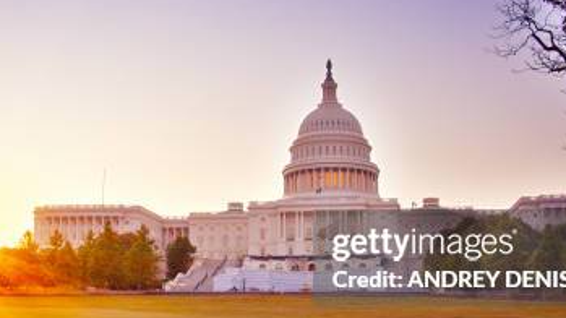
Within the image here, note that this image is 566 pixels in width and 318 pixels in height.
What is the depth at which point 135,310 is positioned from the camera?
47488mm

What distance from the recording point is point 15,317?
36.2 metres

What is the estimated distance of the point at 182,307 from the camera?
54.3 meters

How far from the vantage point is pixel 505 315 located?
49397mm

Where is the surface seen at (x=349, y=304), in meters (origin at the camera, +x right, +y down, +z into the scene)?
(5.47, 12.08, 65.20)

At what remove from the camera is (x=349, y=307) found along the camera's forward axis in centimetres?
5902

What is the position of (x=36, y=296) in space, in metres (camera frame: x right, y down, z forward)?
(-22.33, 12.42, 68.89)

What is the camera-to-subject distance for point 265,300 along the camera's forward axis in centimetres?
6891

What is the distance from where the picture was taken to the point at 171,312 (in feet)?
153

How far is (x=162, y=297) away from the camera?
73.2m

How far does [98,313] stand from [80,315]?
196 centimetres

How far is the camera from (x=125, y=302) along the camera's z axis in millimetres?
60509

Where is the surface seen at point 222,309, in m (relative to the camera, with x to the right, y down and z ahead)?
(-4.14, 10.29, 53.10)
